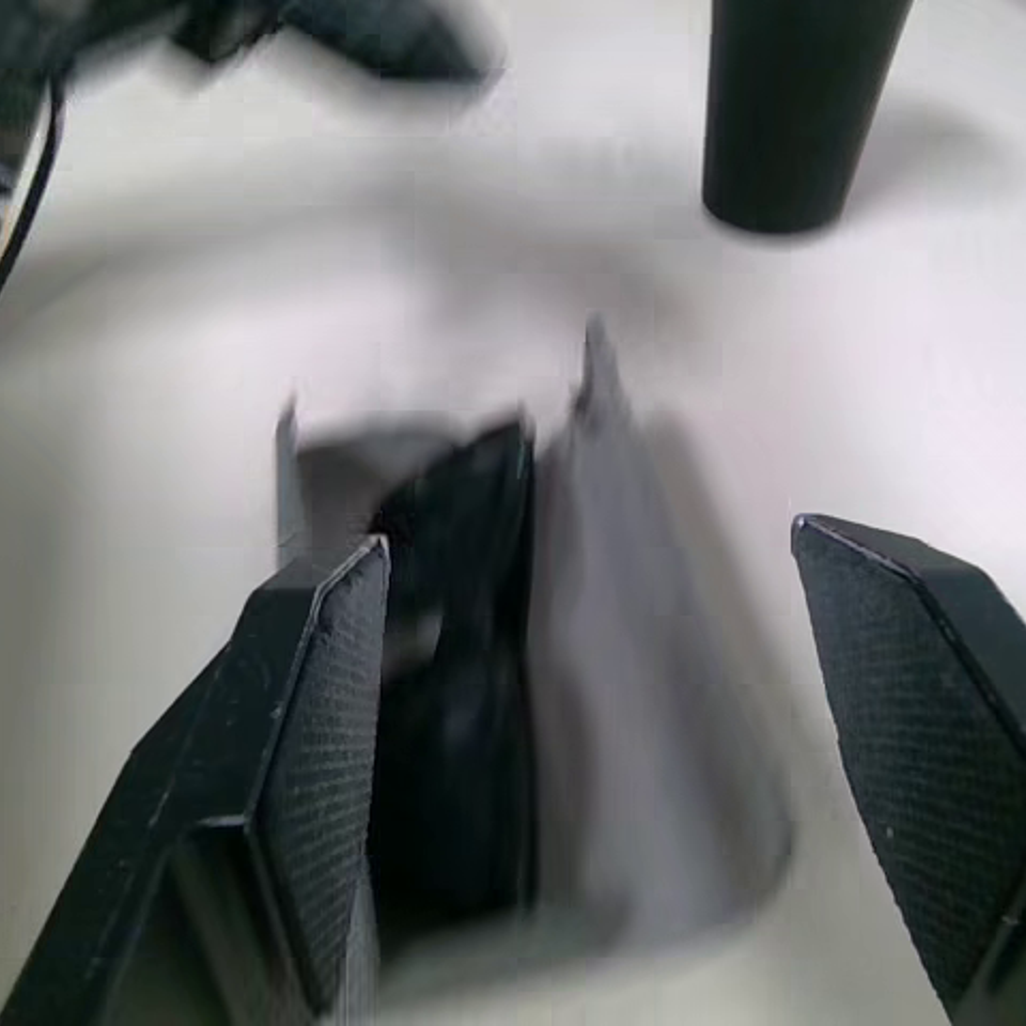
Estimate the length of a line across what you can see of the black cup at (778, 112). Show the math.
True span ≈ 6.4 cm
Opposite edges: (707, 109), (870, 118)
Apparent span = sqrt((870 - 707)^2 + (118 - 109)^2) = 163 px
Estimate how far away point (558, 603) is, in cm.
23.3
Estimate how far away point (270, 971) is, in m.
0.066
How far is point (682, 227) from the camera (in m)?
0.361
